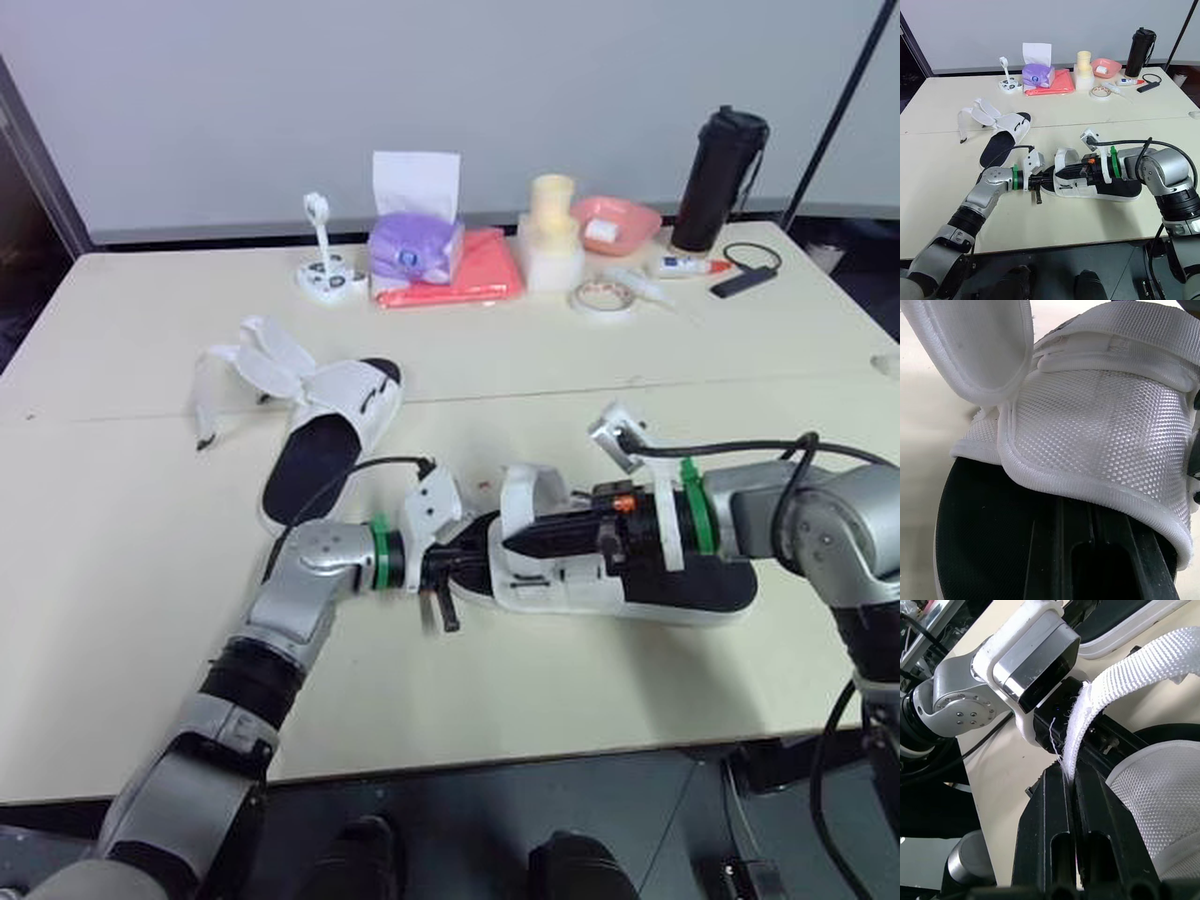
camera depth of the point at (x=904, y=429): 149 mm
camera depth of the point at (x=1074, y=410): 75 mm
camera depth of the point at (x=1117, y=324): 84 mm
camera depth of the point at (x=971, y=438): 92 mm
camera depth of the point at (x=939, y=446): 141 mm
camera depth of the point at (x=1140, y=430): 70 mm
